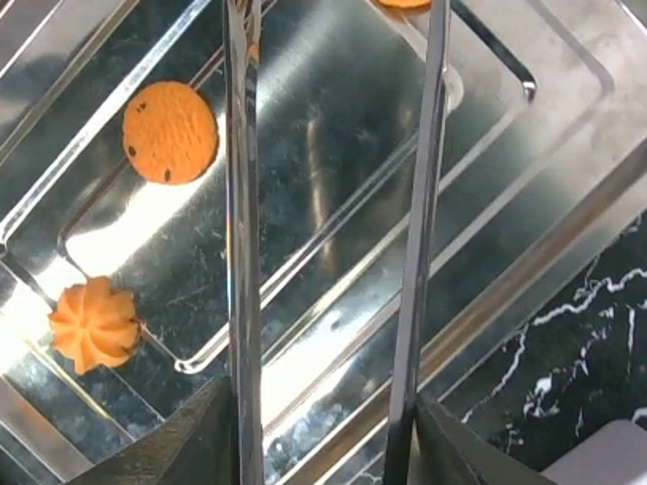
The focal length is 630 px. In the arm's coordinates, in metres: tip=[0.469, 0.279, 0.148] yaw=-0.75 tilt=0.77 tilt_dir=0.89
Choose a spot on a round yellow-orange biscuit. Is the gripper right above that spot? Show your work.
Round yellow-orange biscuit: pixel (170, 129)
Spot straight below the gripper: (345, 335)
Offset right in the picture: about -0.074 m
Offset up in the picture: about 0.090 m
Picture right, in the arm's axes = (cos(yaw), sin(yaw)) = (cos(-0.75), sin(-0.75)) = (0.732, -0.682)
Picture up, in the arm's axes = (-sin(yaw), cos(yaw)) = (0.682, 0.732)
Move = offset right * picture right + offset up * picture up = -0.074 * (0.732, -0.682) + 0.090 * (0.682, 0.732) = (0.007, 0.116) m
New position = tip + move = (0.469, 0.279) + (0.007, 0.116) = (0.476, 0.395) m
Distance to move = sqrt(0.007^2 + 0.116^2) = 0.116 m
Lined up (within 0.02 m)? 0.116 >= 0.02, so no
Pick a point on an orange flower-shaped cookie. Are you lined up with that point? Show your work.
Orange flower-shaped cookie: pixel (92, 323)
Spot straight below the gripper: (345, 335)
Offset right in the picture: about -0.112 m
Offset up in the picture: about 0.006 m
Picture right, in the arm's axes = (cos(yaw), sin(yaw)) = (cos(-0.75), sin(-0.75)) = (0.732, -0.682)
Picture up, in the arm's axes = (-sin(yaw), cos(yaw)) = (0.682, 0.732)
Move = offset right * picture right + offset up * picture up = -0.112 * (0.732, -0.682) + 0.006 * (0.682, 0.732) = (-0.078, 0.081) m
New position = tip + move = (0.469, 0.279) + (-0.078, 0.081) = (0.391, 0.360) m
Distance to move = sqrt((-0.078)^2 + 0.081^2) = 0.112 m
Lined up (within 0.02 m)? 0.112 >= 0.02, so no
